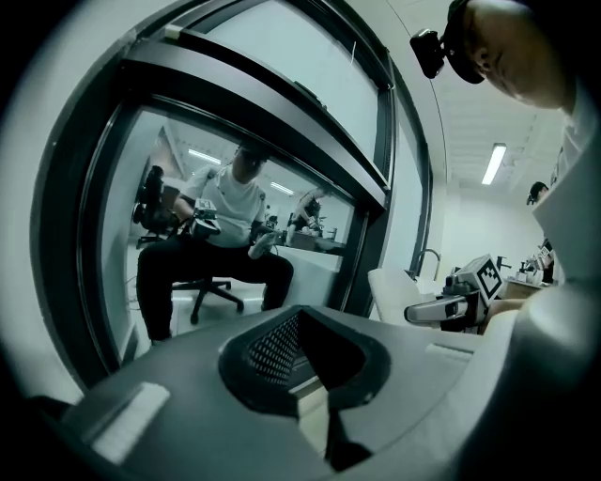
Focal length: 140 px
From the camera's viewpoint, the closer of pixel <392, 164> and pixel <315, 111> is pixel <315, 111>.
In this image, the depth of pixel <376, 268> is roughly 23.0 inches.
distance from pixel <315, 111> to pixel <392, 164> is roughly 20.4 inches
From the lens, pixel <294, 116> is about 9.9 inches away.
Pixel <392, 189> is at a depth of 22.6 inches.
